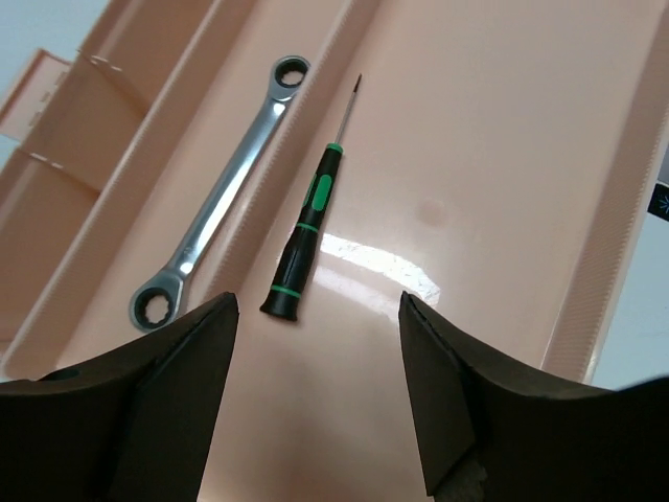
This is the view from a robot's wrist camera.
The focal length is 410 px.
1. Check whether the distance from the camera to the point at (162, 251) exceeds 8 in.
Yes.
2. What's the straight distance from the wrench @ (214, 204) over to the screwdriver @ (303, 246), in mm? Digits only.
110
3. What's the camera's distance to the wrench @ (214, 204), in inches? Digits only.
11.6
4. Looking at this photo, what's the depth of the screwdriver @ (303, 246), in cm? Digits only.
21.5
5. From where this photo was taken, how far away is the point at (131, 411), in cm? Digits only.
7.3
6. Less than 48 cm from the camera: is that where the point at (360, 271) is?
Yes.
